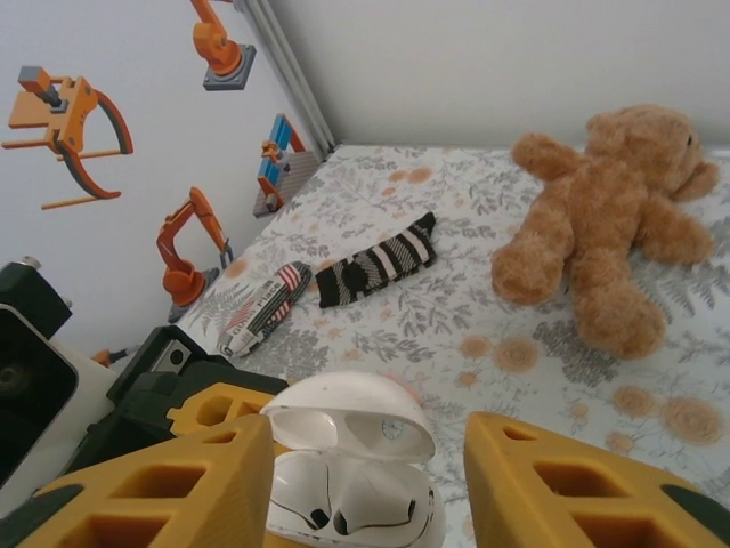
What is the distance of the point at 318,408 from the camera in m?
0.11

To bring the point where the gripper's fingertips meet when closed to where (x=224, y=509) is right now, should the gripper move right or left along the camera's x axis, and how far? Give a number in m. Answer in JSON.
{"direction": "left", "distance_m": 0.022}

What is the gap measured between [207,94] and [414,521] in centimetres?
77.7

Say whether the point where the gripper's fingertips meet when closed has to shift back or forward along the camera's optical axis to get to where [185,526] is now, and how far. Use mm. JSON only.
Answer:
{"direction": "back", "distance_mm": 38}

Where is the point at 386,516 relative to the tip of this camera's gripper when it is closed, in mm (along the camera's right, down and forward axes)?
(4, 21, 8)

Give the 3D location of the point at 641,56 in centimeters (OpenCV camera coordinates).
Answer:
(32.5, -25.5, 52.5)

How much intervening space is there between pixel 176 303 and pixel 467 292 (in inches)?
20.06

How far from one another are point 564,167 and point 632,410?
24.0 centimetres

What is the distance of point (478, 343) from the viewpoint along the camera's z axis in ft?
1.54

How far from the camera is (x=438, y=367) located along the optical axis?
0.47 meters

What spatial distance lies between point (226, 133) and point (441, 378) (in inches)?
22.59

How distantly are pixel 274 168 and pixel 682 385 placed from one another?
73.3 centimetres

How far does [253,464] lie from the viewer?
81mm

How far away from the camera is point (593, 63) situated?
1.838ft

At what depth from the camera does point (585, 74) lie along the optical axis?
1.889ft

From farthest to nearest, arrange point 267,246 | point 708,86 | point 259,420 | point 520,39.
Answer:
point 267,246 > point 520,39 > point 708,86 > point 259,420

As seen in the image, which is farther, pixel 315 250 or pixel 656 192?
pixel 315 250

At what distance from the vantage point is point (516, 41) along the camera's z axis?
0.60 metres

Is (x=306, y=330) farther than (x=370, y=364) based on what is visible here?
Yes

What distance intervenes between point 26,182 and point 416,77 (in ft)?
1.91

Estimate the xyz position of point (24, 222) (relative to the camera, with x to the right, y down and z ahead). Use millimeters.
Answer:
(-447, -67, 583)

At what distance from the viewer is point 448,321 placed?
0.50m

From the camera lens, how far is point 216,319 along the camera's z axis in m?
0.67

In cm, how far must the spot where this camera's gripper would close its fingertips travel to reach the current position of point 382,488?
1.8

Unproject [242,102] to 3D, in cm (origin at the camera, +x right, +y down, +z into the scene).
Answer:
(-21.9, -30.2, 79.1)

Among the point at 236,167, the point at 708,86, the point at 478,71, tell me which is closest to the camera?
the point at 708,86
